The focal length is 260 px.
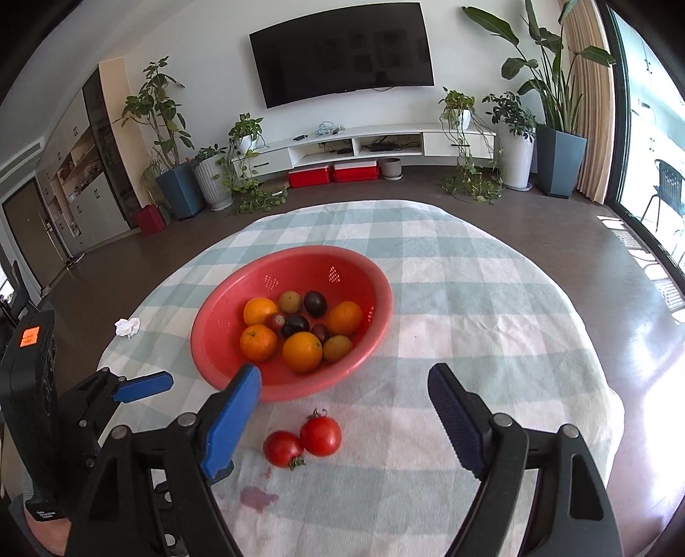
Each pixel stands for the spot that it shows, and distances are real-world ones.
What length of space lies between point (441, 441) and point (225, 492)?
185 mm

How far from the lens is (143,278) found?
61.80 inches

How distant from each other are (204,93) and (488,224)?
257.2cm

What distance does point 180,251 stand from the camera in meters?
1.726

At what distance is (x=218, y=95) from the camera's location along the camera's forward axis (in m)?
1.622

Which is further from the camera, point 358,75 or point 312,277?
point 358,75

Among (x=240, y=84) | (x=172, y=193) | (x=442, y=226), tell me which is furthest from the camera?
(x=172, y=193)

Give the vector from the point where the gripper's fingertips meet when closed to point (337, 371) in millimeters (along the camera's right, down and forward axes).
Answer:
(-5, 15, 51)

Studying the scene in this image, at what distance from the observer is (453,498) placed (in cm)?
13.9

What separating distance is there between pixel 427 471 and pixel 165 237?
269.5 cm

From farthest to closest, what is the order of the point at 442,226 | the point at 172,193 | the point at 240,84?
the point at 172,193 > the point at 240,84 > the point at 442,226

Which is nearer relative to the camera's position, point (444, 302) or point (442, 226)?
point (444, 302)

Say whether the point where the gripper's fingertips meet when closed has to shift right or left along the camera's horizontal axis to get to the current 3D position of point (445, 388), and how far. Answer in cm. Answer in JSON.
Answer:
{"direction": "right", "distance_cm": 3.8}

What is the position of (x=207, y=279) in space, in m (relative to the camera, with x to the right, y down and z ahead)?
(-0.224, -0.031, 0.394)

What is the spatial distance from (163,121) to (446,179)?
270.2 centimetres

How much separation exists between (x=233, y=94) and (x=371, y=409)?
100.13 inches

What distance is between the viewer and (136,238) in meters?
2.343

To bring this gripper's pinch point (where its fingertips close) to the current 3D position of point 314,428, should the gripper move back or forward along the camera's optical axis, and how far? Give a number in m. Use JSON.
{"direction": "forward", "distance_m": 0.050}

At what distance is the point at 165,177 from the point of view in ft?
6.186

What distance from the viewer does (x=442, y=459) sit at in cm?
16.5

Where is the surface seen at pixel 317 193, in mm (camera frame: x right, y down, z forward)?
(-196, -805, 1910)

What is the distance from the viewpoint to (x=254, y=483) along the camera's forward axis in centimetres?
16.8

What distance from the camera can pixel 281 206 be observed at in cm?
184.4

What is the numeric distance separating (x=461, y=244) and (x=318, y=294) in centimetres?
23.1

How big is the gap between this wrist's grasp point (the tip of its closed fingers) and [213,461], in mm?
80

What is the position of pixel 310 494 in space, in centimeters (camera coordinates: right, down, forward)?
(-2.6, 15.0, 16.1)

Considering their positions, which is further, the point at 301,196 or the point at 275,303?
the point at 301,196
